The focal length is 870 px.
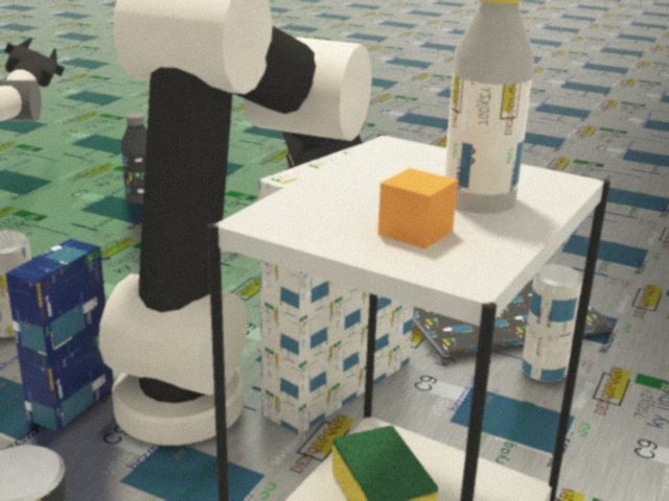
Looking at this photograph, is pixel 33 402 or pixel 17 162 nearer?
pixel 33 402

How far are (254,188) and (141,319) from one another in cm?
71.3

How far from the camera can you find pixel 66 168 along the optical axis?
64.24 inches

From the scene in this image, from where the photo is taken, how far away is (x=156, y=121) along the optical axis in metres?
0.839

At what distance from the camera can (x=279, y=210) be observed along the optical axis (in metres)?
0.632

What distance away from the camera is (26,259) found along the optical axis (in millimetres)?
1060

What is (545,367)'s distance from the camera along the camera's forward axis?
3.324 ft

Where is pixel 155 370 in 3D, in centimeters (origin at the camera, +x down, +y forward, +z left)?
(12.2, 88.3, 18.2)

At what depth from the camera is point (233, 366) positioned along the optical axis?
937 mm

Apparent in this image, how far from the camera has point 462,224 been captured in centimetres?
61.6

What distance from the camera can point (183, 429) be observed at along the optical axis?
2.926 ft

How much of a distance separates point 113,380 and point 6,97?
48.8cm

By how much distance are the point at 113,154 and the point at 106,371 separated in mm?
820

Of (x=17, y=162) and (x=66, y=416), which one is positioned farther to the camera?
(x=17, y=162)

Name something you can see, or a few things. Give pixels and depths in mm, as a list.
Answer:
- can (551, 323): 987 mm
- bottle (134, 157): 1451 mm
- box (60, 331): 889 mm
- block (417, 207): 570 mm

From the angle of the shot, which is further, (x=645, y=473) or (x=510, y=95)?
(x=645, y=473)

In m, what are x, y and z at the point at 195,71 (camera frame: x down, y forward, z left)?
(-0.168, 0.813, 0.130)

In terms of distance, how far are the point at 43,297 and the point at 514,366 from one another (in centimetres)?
55.1
